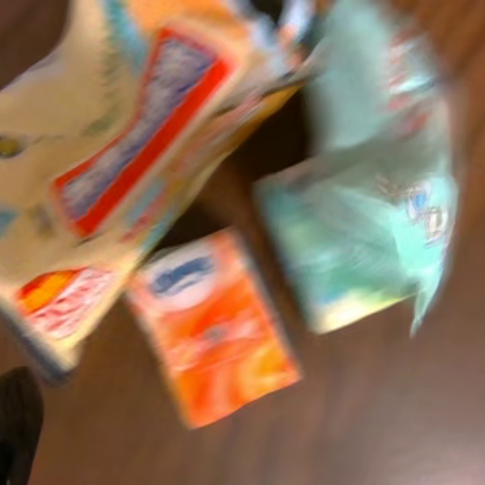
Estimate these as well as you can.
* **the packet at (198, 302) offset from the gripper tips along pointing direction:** 3.3 inches
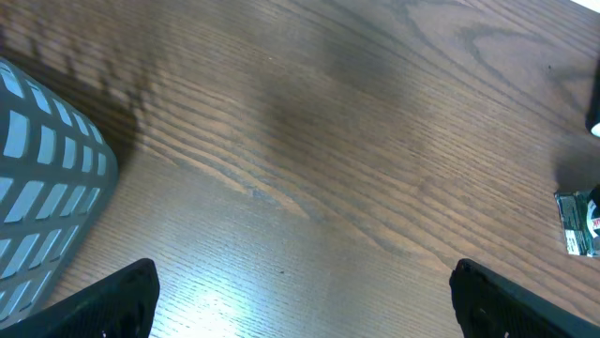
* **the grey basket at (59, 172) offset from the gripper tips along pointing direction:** 3.7 inches
